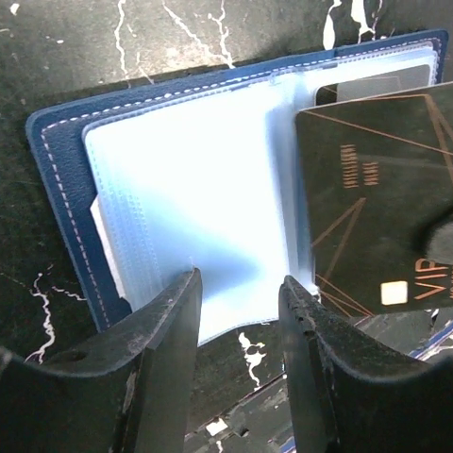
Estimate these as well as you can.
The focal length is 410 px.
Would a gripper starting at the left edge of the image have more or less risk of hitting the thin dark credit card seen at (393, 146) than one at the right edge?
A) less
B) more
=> A)
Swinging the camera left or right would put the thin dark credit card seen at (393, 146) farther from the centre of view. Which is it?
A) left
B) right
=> A)
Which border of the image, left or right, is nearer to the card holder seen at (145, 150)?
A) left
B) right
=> A)
